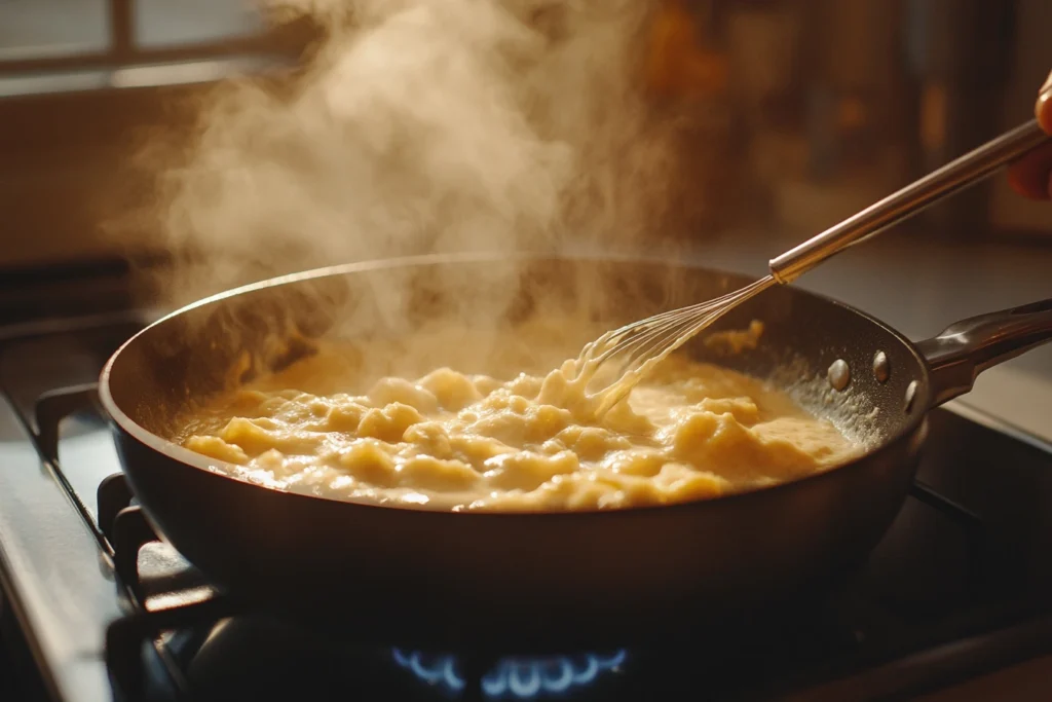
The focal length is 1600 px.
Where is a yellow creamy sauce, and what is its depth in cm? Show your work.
Position in the image: (511, 440)
Edges: (184, 435), (852, 445)
Size in pixels = sqrt((852 - 184)**2 + (445 - 435)**2) = 668 px
True size ~ 23.1 cm
Distance = focal length * true size / size in pixels = 1600 * 23.1 / 668 = 55.3 cm
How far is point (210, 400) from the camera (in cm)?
63.4
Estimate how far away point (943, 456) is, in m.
0.605
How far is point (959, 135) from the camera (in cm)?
83.4
